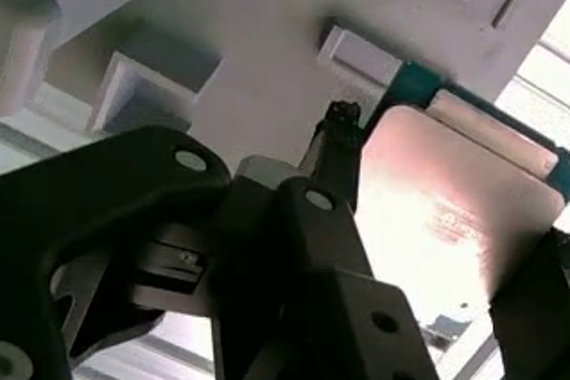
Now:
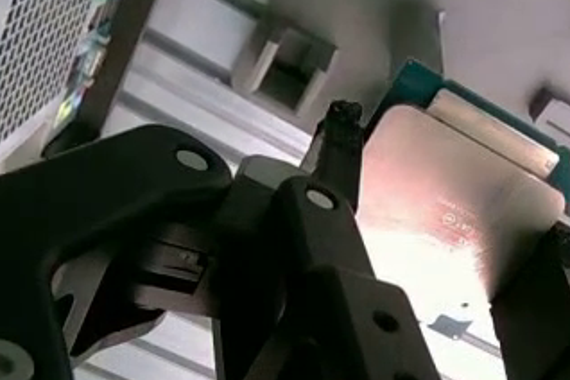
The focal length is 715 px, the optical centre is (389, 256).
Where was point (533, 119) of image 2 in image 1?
[321, 57]
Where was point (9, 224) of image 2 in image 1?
on the gripper
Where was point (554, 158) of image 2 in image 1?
moved
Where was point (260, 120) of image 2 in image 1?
out of view
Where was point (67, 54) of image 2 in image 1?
out of view
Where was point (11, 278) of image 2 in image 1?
on the gripper
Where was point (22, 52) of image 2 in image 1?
out of view
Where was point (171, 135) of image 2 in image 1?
on the gripper
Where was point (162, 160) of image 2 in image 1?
on the gripper
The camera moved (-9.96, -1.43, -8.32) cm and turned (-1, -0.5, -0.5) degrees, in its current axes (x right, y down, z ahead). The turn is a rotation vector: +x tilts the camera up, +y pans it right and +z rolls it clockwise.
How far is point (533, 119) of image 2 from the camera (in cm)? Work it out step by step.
Same point in image 1: (321, 57)
Lens distortion: small
With the camera's turn undone = (321, 57) rotated by (1, 0.5, 0.5) degrees = (329, 43)
Parallax in x = 329 - 533 = -204 px
Pixels from centre = 329 - 389 = -60 px
Depth = (focal length * move right - pixels from centre * move ahead) / parallax = (715 * (-9.96) - (-60) * (-8.32)) / (-204) = (-7121.4 - 499.2) / (-204) = -7620.6 / (-204) = 37.4 cm
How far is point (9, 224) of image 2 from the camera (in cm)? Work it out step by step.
Same point in image 1: it moves with the camera, so can't triangulate
Depth ~ 7.9 cm
